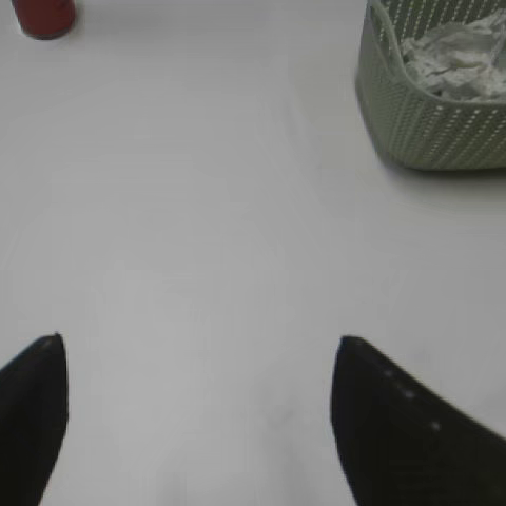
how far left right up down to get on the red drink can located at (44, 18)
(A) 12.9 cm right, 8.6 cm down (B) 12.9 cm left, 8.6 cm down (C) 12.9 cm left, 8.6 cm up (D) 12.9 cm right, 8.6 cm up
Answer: C
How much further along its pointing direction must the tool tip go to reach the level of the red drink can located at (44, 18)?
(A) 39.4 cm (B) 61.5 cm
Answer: A
